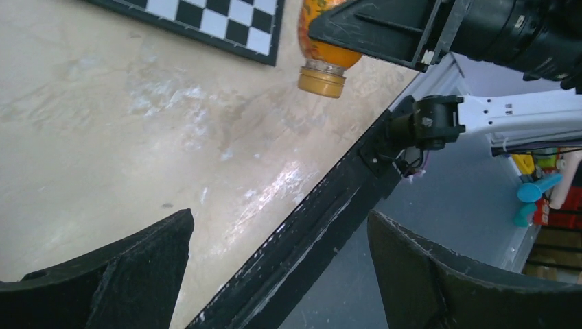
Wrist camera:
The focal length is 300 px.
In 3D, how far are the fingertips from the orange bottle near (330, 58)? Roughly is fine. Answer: approx. 15 centimeters
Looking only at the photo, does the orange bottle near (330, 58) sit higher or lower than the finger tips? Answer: higher
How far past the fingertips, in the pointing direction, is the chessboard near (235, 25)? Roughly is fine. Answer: approx. 38 centimeters
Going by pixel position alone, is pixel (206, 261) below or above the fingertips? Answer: below
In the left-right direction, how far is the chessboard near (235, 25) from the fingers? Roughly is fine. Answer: left by 8 centimeters
